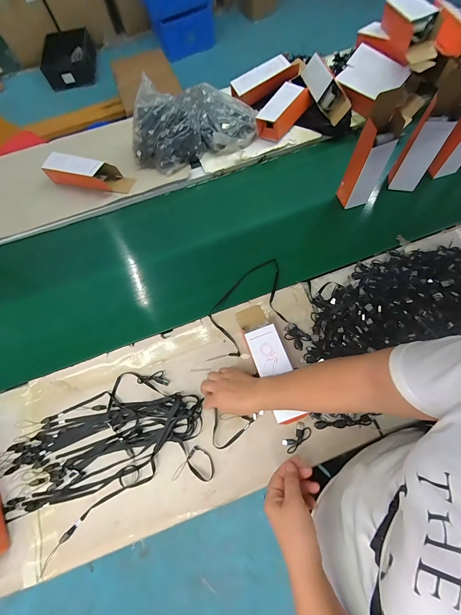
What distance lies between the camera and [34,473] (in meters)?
0.517

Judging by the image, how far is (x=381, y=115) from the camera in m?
0.805

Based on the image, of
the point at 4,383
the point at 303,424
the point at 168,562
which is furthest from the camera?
the point at 168,562

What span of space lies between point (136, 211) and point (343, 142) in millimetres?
629

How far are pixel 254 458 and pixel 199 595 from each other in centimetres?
96.0

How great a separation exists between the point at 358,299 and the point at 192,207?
47.6 cm

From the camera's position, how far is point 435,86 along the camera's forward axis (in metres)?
0.808

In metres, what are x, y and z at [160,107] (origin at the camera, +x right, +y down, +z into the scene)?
(-0.180, -0.514, 0.698)

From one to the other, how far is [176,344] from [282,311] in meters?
0.248

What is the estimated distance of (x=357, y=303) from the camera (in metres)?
0.575

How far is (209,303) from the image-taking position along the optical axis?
0.742 m

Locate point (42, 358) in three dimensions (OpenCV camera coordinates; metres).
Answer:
(-0.700, 0.192, 1.014)

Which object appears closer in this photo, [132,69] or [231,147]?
[231,147]

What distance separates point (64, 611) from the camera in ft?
3.261

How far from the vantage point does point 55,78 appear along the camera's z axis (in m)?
2.052

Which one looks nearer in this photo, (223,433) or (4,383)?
(223,433)

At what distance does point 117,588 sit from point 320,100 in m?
1.804

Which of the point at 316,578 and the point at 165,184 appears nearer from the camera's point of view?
the point at 316,578

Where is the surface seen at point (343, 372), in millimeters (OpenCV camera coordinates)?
(154, 88, 371)

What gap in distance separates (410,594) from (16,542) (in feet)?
2.074

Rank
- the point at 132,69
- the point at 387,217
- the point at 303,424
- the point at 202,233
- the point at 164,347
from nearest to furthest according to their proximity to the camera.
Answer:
the point at 303,424 < the point at 164,347 < the point at 202,233 < the point at 387,217 < the point at 132,69

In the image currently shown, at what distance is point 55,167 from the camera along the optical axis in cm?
73.5

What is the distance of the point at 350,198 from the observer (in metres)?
0.676
